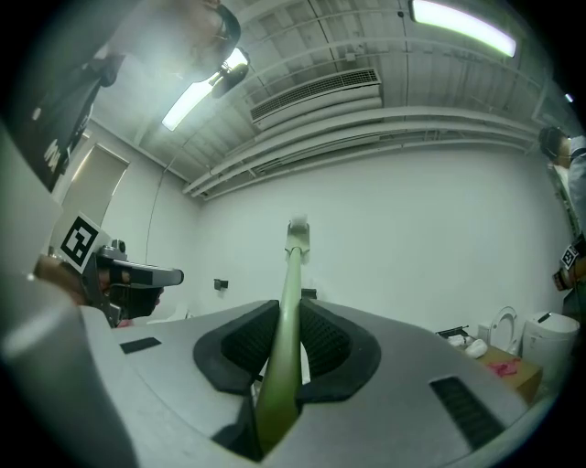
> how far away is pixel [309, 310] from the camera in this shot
approx. 3.5 in
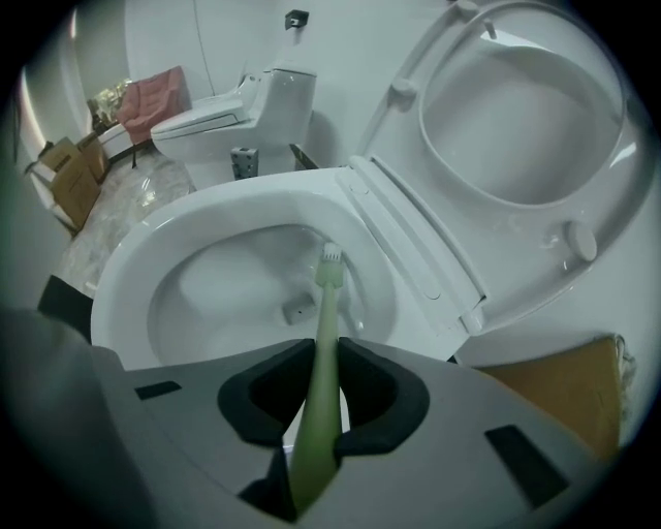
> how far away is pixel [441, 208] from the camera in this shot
approx. 7.1 in
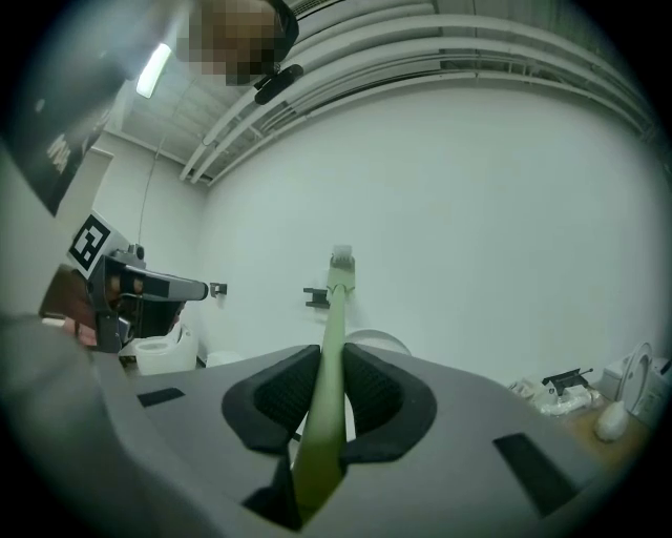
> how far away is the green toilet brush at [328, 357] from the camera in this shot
approx. 3.9 in
